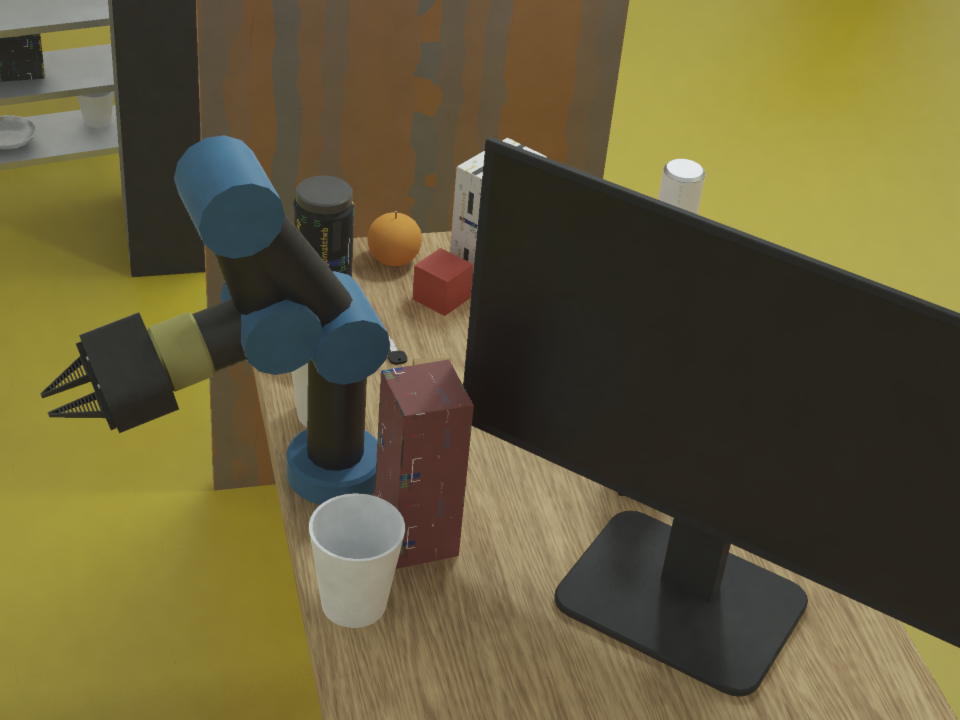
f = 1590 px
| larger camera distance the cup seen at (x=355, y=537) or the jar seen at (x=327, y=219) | the jar |
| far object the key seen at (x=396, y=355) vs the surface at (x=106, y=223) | the surface at (x=106, y=223) |
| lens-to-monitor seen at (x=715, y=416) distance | 5 feet |
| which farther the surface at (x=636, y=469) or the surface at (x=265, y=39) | the surface at (x=265, y=39) |
